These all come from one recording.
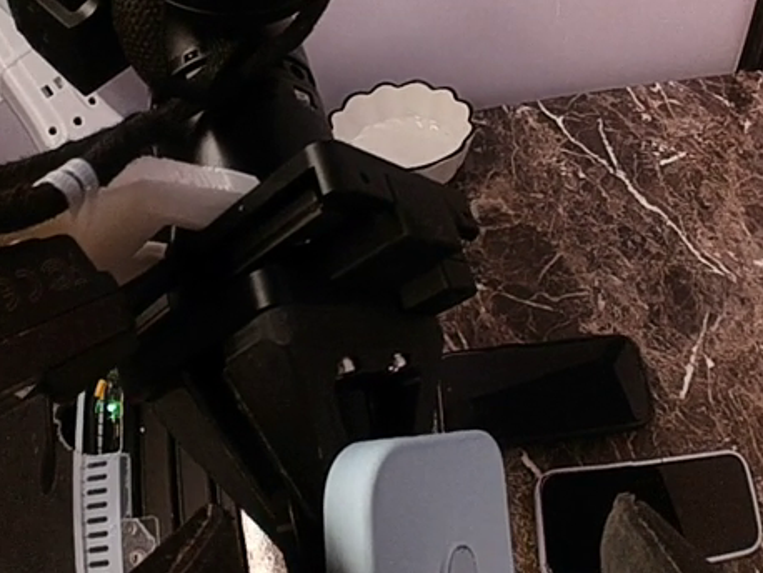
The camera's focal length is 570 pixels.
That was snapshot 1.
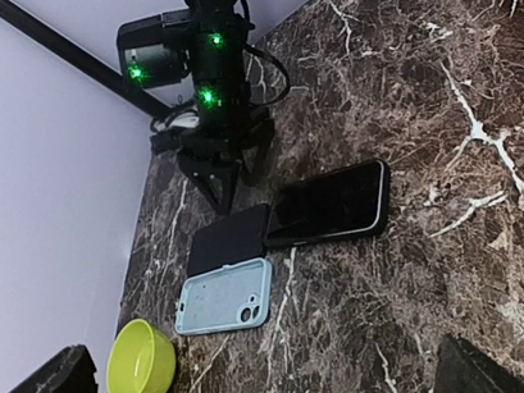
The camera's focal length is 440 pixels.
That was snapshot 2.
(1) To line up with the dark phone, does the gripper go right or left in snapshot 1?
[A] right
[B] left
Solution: [A]
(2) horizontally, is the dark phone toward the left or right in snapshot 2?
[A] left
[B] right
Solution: [B]
